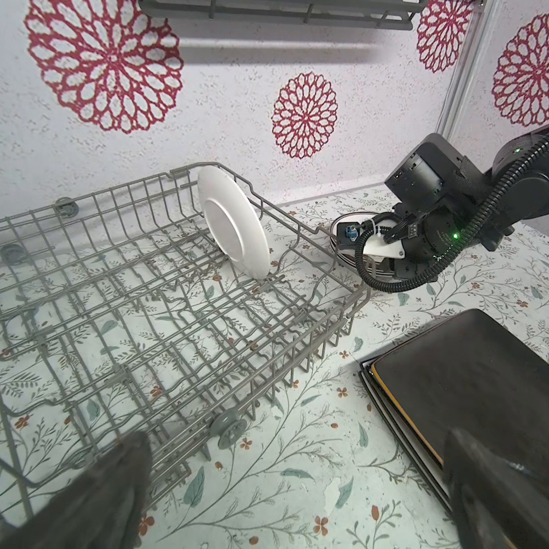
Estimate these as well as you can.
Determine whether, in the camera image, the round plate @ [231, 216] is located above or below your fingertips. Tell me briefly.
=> In the camera image, the round plate @ [231, 216] is above the fingertips.
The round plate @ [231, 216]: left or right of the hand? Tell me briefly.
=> left
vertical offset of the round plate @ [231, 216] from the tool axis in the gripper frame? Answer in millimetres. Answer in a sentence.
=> Move 36 millimetres down.
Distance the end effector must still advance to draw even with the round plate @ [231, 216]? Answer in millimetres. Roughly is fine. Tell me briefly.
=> The round plate @ [231, 216]: 347 millimetres.
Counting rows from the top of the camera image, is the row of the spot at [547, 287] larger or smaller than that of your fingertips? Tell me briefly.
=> The row number is smaller for the spot at [547, 287].
